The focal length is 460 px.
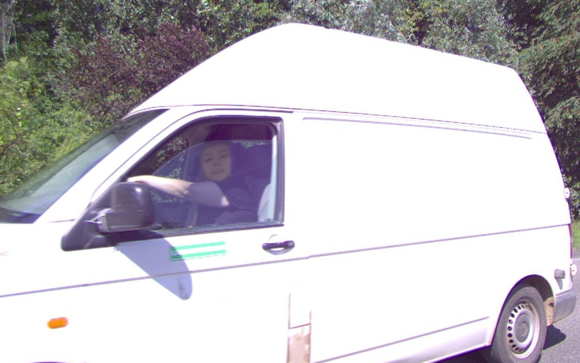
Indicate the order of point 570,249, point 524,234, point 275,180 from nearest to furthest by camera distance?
point 275,180, point 524,234, point 570,249

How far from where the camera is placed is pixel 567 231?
3.94 meters

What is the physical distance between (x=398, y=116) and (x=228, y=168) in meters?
1.27

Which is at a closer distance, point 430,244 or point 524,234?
point 430,244

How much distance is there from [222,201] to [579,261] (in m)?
3.40

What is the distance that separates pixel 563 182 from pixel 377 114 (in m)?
2.16

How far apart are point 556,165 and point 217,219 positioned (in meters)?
3.23

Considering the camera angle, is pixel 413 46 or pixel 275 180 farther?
pixel 413 46

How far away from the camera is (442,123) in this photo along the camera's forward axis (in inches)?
130

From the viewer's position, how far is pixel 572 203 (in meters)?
4.05

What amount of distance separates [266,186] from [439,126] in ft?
5.01

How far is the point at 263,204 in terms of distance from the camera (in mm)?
2250

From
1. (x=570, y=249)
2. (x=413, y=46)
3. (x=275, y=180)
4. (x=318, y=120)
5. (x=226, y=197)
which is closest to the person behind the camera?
(x=226, y=197)

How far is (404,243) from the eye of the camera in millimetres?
2908

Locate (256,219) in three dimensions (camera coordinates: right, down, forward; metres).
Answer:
(-0.17, 0.18, 2.28)

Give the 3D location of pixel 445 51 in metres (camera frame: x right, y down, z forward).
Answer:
(1.19, -0.96, 3.51)

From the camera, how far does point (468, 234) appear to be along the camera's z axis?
3232 millimetres

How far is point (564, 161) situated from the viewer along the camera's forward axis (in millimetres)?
4157

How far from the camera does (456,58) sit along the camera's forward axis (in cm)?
356

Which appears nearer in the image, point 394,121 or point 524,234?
point 394,121

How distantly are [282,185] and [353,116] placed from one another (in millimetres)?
647

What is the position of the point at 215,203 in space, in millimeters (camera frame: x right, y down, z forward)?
(-379, 104, 2292)

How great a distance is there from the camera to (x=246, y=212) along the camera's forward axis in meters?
2.28
